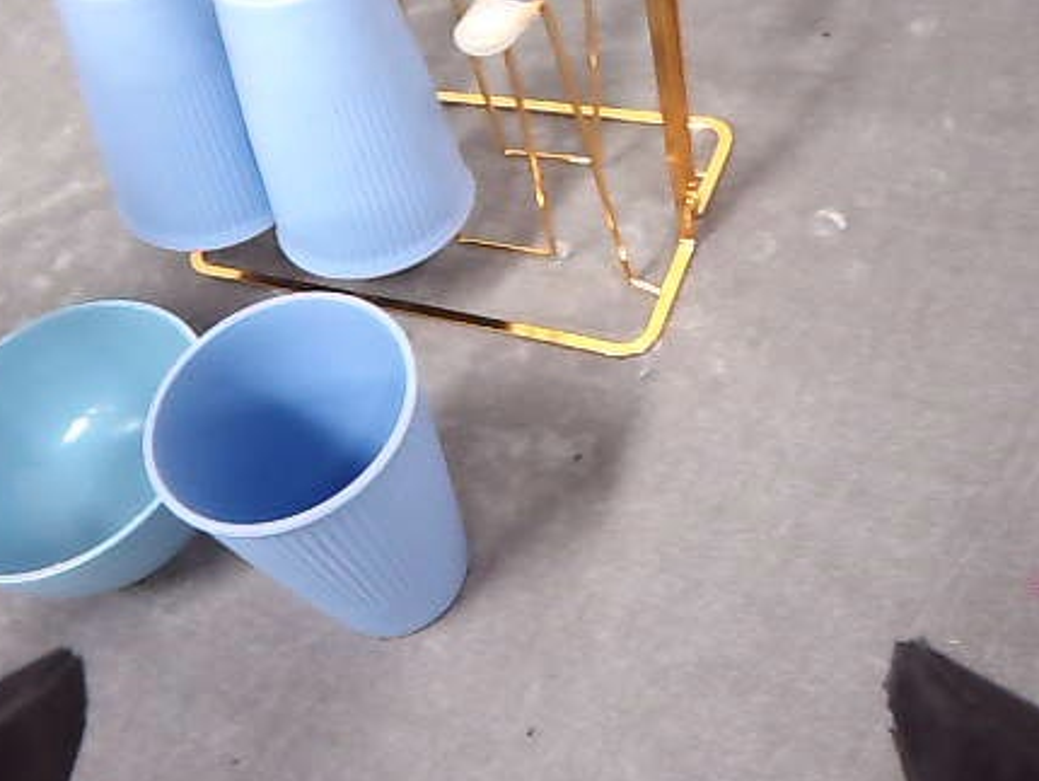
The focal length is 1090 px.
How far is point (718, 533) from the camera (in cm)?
37.1
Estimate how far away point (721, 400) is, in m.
0.399
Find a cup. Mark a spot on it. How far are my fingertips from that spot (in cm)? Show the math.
Where the fingertips would meet: pixel (494, 681), depth ≈ 12.3 cm
Cup: pixel (310, 460), depth ≈ 37.2 cm
Ahead = object depth - fingertip depth = 37.2 - 12.3 = 24.9 cm
Right of the fingertips ≈ -6.1 cm
Down from the fingertips ≈ -1.6 cm
Distance = √(ahead² + right² + down²) = √(24.9² + (-6.1)² + (-1.6)²) = 25.7 cm
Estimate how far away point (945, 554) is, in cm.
34.8
